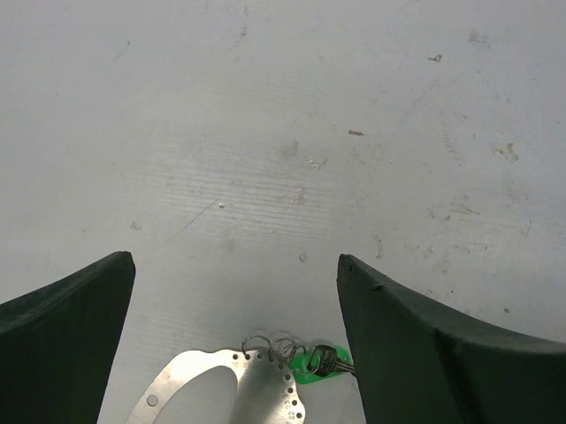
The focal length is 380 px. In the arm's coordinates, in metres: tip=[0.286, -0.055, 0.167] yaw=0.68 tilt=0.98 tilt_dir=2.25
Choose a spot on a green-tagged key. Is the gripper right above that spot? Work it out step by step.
Green-tagged key: pixel (316, 361)
Spot straight below the gripper: (242, 255)
Gap right in the image ≈ 0.057 m
Gap up in the image ≈ -0.082 m
Image right, in the arm's axes = (cos(yaw), sin(yaw)) = (cos(0.68), sin(0.68)) = (0.778, 0.629)
Image up, in the arm's axes = (-sin(yaw), cos(yaw)) = (-0.629, 0.778)
Move = gap right × image right + gap up × image up = 0.057 × (0.778, 0.629) + (-0.082) × (-0.629, 0.778) = (0.096, -0.028) m
Goal = tip + move = (0.286, -0.055) + (0.096, -0.028) = (0.382, -0.083) m
Length of the move = √(0.096² + (-0.028)²) = 0.100 m
Lined up (within 0.02 m)? 0.100 ≥ 0.02, so no
